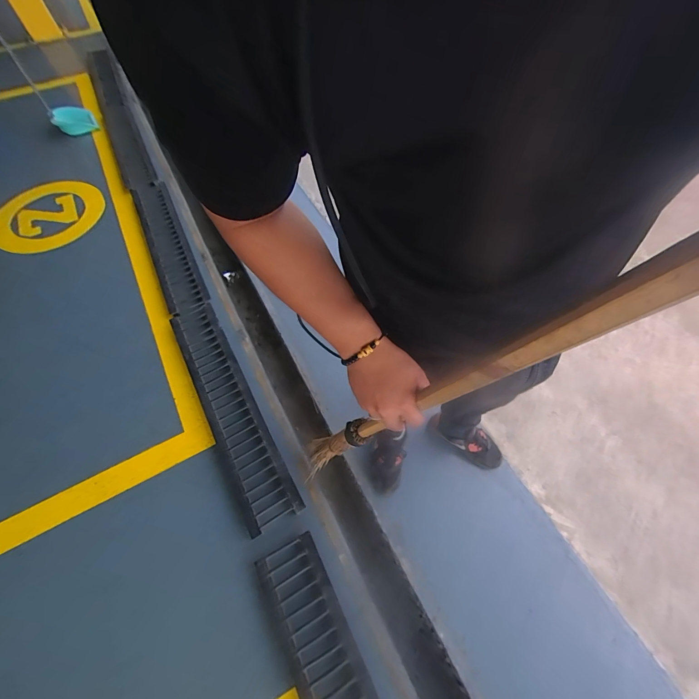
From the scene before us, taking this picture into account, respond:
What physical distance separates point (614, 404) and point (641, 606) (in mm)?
658

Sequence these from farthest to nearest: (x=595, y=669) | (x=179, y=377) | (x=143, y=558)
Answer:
(x=179, y=377) → (x=143, y=558) → (x=595, y=669)

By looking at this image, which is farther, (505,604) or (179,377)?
(179,377)

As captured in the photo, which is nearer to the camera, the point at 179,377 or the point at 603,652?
the point at 603,652

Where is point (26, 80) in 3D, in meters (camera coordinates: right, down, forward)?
(-1.758, -1.466, 1.823)

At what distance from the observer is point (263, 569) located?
1.038m

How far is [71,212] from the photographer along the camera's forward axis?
67.80 inches

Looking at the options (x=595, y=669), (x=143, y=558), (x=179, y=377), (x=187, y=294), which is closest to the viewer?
(x=595, y=669)

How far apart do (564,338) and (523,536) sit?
1175 millimetres

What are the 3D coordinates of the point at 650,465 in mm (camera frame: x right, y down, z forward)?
(1095, 421, 1220)

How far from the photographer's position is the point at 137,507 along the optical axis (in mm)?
1162

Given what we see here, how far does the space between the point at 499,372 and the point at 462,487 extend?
3.488 feet

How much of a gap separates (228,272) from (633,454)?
191.1 cm

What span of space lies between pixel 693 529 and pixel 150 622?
1.824 metres

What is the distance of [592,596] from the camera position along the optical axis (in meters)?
1.027

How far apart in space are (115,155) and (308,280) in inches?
87.04

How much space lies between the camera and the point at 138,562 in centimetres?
112.9

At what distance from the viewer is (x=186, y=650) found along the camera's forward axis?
1.092 meters

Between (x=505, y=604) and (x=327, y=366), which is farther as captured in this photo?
(x=327, y=366)

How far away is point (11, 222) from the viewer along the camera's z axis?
1.624 metres

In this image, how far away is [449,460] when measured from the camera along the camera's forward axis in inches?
49.13

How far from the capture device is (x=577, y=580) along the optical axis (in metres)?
1.046

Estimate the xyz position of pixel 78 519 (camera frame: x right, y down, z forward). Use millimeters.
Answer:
(-913, 572, 1127)
